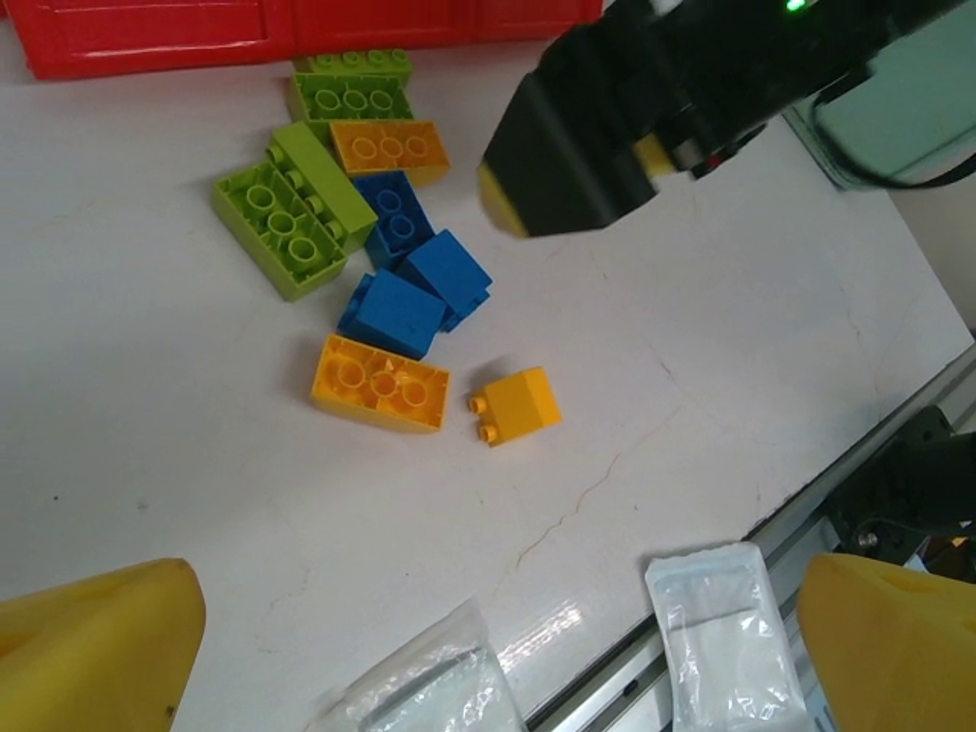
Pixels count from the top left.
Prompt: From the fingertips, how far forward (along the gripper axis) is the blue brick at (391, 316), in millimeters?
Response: Roughly 199mm.

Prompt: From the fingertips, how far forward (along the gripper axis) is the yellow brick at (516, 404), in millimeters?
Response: Roughly 202mm.

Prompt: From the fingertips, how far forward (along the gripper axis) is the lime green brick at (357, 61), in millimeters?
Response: Roughly 312mm.

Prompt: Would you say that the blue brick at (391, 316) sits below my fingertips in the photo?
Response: No.

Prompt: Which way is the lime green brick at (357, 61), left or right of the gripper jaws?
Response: Going by the photo, left.

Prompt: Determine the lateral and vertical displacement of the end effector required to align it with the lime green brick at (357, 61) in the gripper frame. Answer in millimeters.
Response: Move 79mm left and 81mm up.

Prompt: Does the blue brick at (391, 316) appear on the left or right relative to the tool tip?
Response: The blue brick at (391, 316)? left.

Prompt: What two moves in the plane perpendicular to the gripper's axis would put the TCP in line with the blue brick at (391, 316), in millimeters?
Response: Shift 50mm left and 31mm down.

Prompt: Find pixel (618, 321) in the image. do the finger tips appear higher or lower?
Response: In the image, the finger tips appear lower than pixel (618, 321).

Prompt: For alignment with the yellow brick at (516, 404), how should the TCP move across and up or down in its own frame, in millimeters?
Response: The gripper should go 11mm right and 81mm down.

